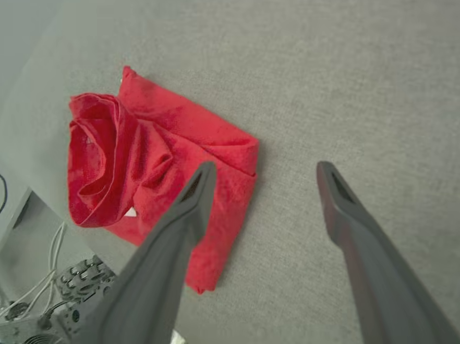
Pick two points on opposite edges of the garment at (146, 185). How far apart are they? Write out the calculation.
Physical size ≈ 15.0 cm
Edges: (119, 236), (193, 103)
Size in pixels = √((193 - 119)² + (236 - 103)²) = 152 px
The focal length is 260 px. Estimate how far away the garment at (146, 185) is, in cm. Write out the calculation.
Distance = focal length × physical size / size in pixels = 260 × 15.0 / 152 = 25.7 cm
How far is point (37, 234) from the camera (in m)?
0.934
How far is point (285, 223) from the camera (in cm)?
20.8
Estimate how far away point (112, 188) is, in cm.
22.0
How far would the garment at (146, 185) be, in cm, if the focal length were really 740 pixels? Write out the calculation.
Distance = focal length × physical size / size in pixels = 740 × 15.0 / 152 = 73.0 cm
